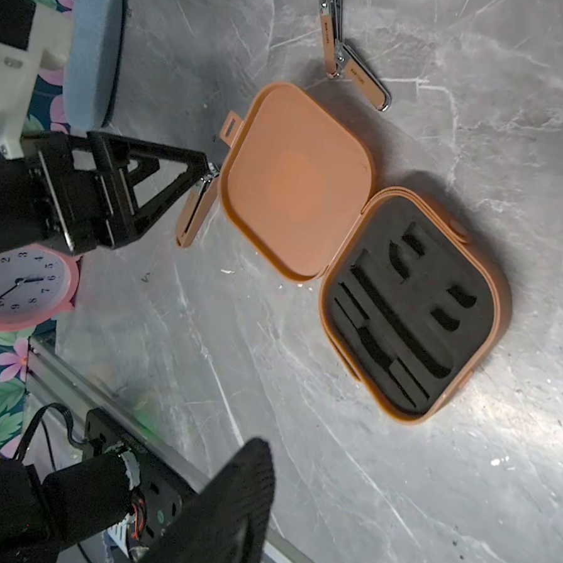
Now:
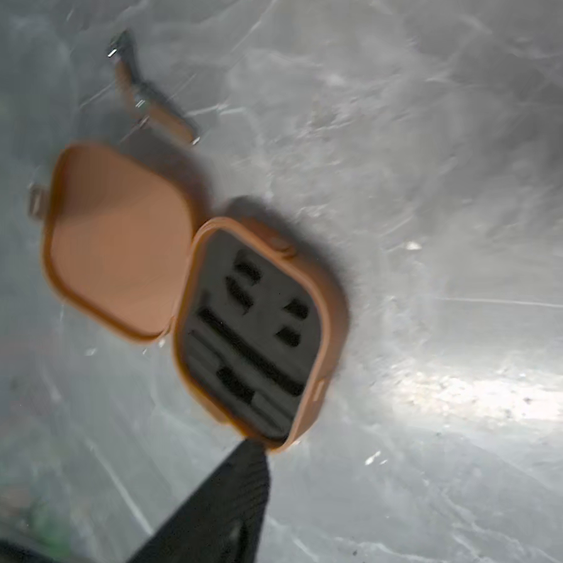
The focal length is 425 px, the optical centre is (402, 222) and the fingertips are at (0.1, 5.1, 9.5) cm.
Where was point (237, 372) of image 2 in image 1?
[378, 335]
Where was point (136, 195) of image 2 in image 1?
[321, 143]
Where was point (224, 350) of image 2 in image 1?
[370, 311]
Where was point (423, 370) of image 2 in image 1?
out of view
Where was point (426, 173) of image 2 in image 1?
out of view
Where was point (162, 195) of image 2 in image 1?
[348, 151]
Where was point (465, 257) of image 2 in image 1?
out of view
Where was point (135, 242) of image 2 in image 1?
[305, 186]
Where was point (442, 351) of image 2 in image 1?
out of view
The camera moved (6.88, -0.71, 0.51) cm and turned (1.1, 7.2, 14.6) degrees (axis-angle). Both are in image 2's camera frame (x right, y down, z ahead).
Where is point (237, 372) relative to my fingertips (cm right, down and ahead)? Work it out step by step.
In image 1: (378, 335)
Lens distortion: small
Without the rotation = (378, 335) rotated by (-1.1, -7.2, -14.6) degrees = (355, 354)
Shift in x = 355 - 237 = 118 px
Pixels from centre = 355 - 402 = -47 px
Depth = (focal length * move right - pixels from centre * move ahead) / shift = (425 * 6.88 - (-47) * 0.51) / 118 = (2924 - (-23.97)) / 118 = 2947.97 / 118 = 25.0 cm
Right of the camera: about -9.7 cm
Down from the camera: about 8.2 cm
From the fingertips = (right, down, depth) - fingertips = (-9.7, 8.2, 25.0) - (0.1, 5.1, 9.5) = (-9.8, 3.1, 15.5) cm
Would closing now pinch that exact spot? no
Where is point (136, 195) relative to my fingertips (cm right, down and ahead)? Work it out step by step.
In image 1: (321, 143)
Lens distortion: small
Without the rotation = (321, 143) rotated by (-1.1, -7.2, -14.6) degrees = (248, 179)
Shift in x = 248 - 136 = 112 px
Pixels from centre = 248 - 402 = -154 px
Depth = (focal length * move right - pixels from centre * move ahead) / shift = (425 * 6.88 - (-154) * 0.51) / 112 = (2924 - (-78.54)) / 112 = 3002.54 / 112 = 26.8 cm
Right of the camera: about -16.9 cm
Down from the camera: about -1.6 cm
From the fingertips = (right, down, depth) - fingertips = (-16.9, -1.6, 26.8) - (0.1, 5.1, 9.5) = (-17.0, -6.7, 17.3) cm
Would closing now pinch that exact spot? no
